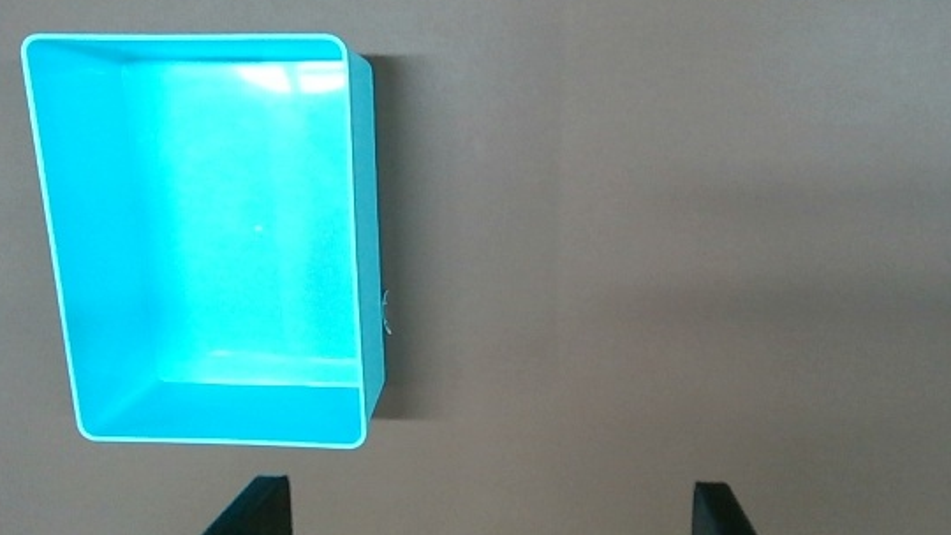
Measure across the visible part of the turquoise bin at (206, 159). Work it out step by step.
Actual size ≈ 25.6 cm
Opposite edges: (51, 247), (378, 232)
Size in the image = √((378 − 51)² + (247 − 232)²) = 327 px
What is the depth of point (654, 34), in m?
0.570
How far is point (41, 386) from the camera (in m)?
0.656
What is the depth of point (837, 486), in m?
0.652
